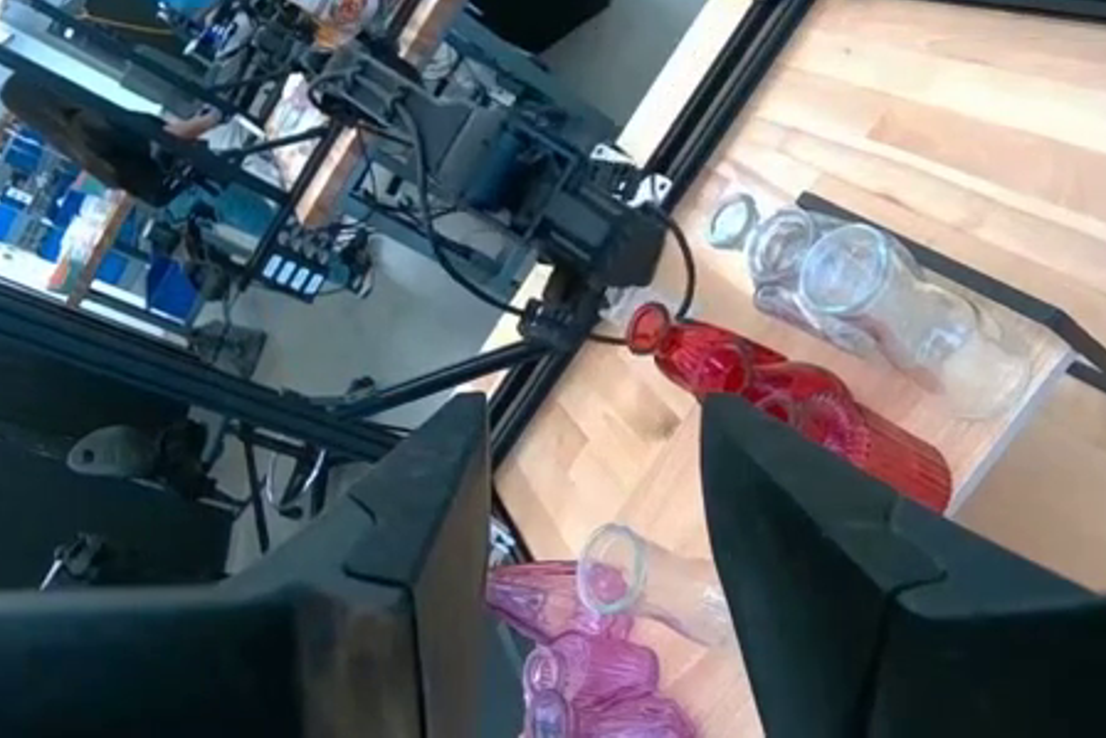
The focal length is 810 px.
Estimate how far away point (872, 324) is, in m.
0.435
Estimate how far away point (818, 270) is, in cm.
42.7
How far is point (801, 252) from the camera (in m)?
0.429
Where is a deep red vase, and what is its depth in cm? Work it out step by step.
Position in the image: (714, 359)
Opposite edges: (630, 322), (949, 473)
Span in pixels = √((949 − 630)² + (473 − 322)²) = 353 px
True span ≈ 19.8 cm
Depth = focal length × true span ÷ span in pixels = 810 × 19.8 ÷ 353 = 45.4 cm
